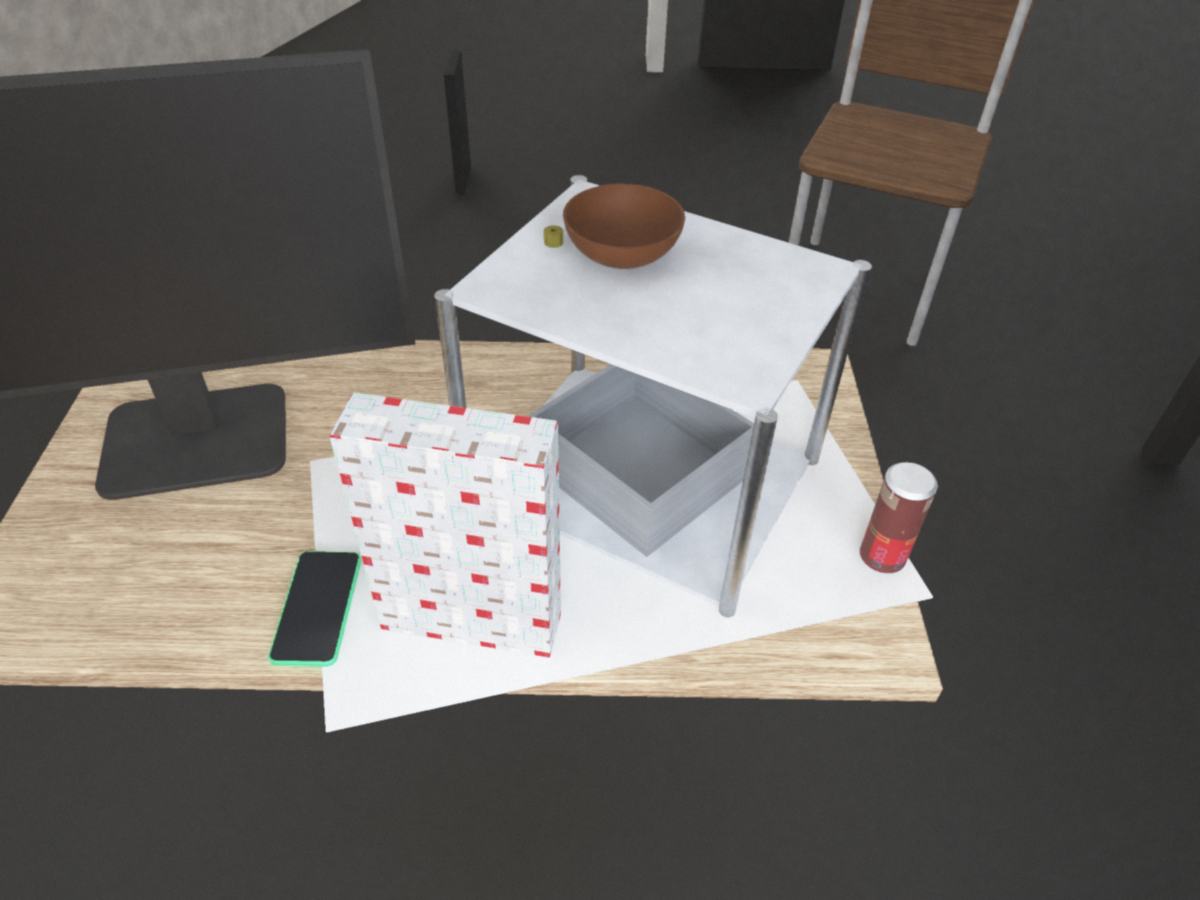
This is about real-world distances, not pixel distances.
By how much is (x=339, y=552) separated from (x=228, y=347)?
0.910ft

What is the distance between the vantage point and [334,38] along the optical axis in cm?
400.0

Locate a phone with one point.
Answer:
[316,609]

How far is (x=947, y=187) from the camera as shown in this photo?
2.286 metres

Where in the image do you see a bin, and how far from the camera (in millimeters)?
(645, 453), 1152 millimeters

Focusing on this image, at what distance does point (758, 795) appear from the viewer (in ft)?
5.435

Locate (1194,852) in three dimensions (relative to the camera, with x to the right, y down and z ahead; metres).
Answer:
(1.034, 0.700, 1.601)

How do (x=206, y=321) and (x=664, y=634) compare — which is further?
(x=206, y=321)

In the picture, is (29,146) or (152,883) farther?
(152,883)

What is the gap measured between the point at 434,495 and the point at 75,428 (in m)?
0.653

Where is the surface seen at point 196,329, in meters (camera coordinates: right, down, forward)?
(-0.460, -0.137, 1.050)

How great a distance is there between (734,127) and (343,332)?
2744 mm

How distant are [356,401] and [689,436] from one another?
0.498m

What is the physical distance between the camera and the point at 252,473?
3.664 ft

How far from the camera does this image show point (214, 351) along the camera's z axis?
1.076m

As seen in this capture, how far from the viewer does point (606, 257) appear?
903 millimetres

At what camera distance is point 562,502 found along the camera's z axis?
1096 mm

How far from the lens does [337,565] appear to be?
40.28 inches
